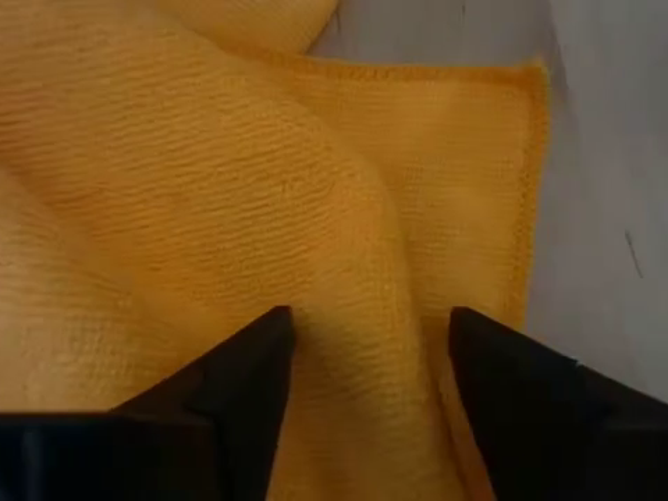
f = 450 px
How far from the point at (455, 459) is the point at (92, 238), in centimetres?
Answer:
10.3 centimetres.
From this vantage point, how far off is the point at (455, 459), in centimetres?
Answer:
10.3 centimetres.
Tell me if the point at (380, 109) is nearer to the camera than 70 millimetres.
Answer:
No.
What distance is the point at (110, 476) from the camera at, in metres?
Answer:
0.035 metres.
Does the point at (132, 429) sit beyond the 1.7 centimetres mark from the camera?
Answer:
Yes.
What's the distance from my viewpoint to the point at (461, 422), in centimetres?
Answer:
10.6 centimetres.
